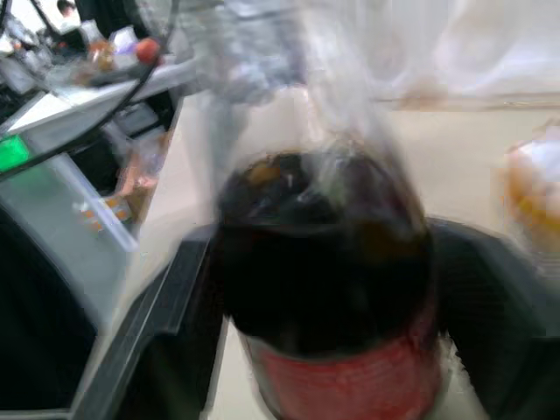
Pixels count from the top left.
Measured in 3D, the distance from pixel (x=353, y=391) to pixel (x=217, y=251) is 1.6 inches.
The distance from the camera to pixel (x=353, y=391) comes out to 2.7 inches.
Pixel (x=293, y=389) has a depth from the camera of 2.9 inches.
